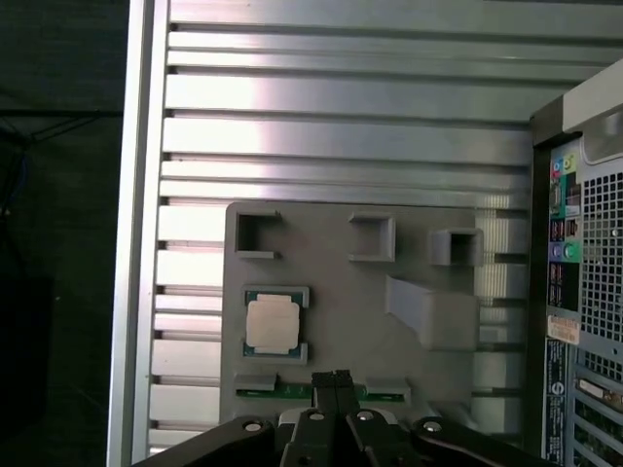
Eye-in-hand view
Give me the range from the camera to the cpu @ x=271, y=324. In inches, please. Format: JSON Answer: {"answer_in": 12.6}
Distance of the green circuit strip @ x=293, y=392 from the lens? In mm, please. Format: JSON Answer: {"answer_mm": 316}
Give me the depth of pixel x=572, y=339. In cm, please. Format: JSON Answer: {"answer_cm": 28.9}
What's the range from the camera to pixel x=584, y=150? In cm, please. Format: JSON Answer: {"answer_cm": 28.7}
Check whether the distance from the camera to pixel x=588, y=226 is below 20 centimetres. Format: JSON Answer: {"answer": false}
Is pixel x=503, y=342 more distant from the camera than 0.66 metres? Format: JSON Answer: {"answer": false}
